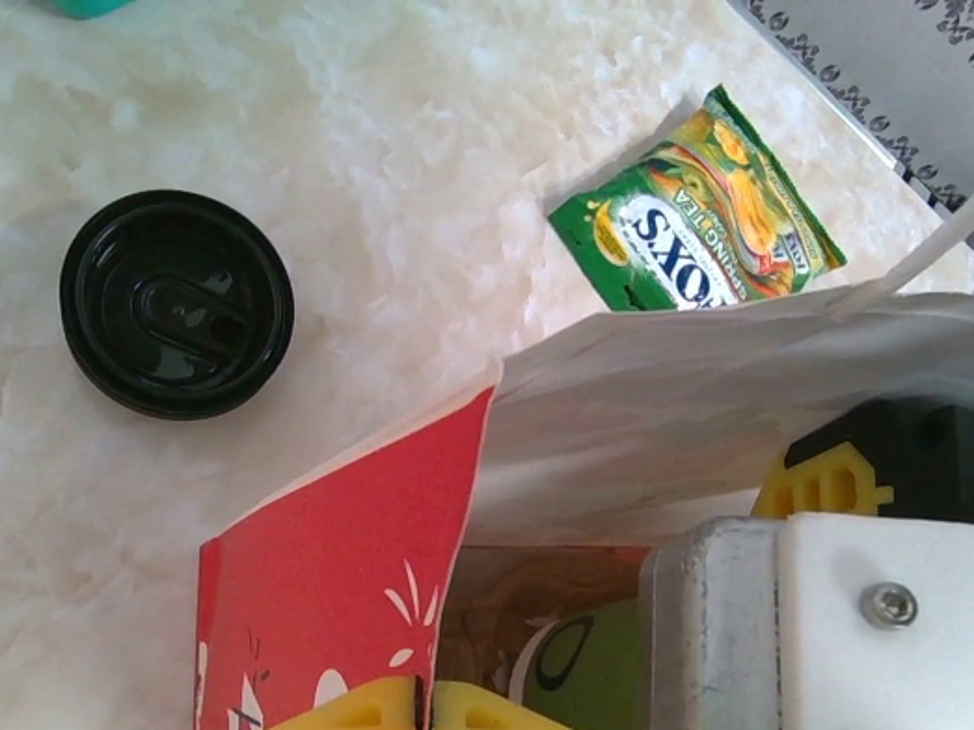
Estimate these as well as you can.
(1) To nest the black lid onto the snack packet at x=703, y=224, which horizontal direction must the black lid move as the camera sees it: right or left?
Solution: right
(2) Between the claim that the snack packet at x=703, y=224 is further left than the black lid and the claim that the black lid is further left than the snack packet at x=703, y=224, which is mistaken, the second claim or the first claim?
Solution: the first claim
